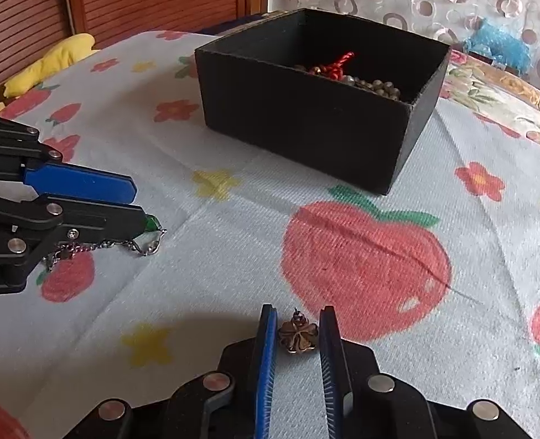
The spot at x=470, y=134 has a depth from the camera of 21.7 cm.
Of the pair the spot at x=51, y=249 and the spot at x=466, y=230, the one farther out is the spot at x=466, y=230.
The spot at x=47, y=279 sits 14.1 cm from the camera.
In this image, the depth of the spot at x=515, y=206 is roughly 16.8 cm.
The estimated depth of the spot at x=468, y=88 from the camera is 88.7 cm.
